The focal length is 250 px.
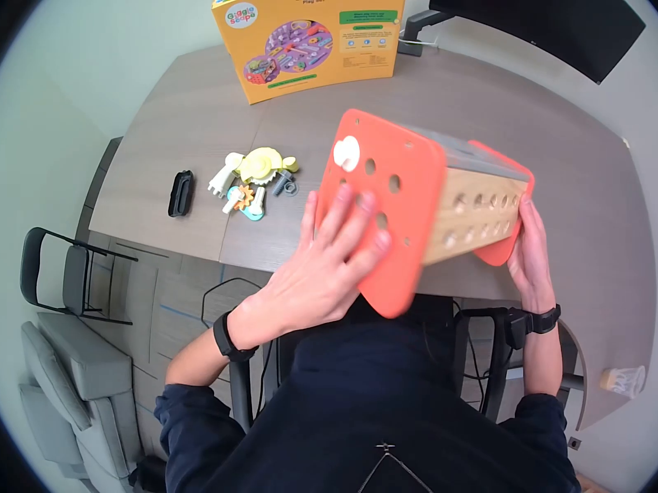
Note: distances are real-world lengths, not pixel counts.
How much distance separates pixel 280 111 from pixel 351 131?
1.380 ft

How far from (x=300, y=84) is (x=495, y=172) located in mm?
533

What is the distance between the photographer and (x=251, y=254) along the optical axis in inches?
19.08

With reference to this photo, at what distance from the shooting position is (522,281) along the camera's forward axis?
28.7 centimetres

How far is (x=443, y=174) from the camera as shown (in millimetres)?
158

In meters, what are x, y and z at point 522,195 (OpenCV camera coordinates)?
(0.262, -0.069, 0.264)

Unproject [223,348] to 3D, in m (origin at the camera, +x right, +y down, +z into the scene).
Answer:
(-0.131, 0.125, 0.273)

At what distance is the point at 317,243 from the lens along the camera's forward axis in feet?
0.86

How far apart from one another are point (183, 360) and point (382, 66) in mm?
749

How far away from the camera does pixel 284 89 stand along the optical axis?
0.55 m

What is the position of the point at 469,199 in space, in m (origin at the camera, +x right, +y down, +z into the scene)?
(0.126, -0.042, 0.199)

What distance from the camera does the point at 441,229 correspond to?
196 mm

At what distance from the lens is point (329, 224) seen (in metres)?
0.25

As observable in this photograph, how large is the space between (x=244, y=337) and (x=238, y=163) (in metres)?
0.36

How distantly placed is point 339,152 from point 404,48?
688mm

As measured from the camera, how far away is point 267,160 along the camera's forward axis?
18.91 inches

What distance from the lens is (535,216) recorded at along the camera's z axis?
0.861ft
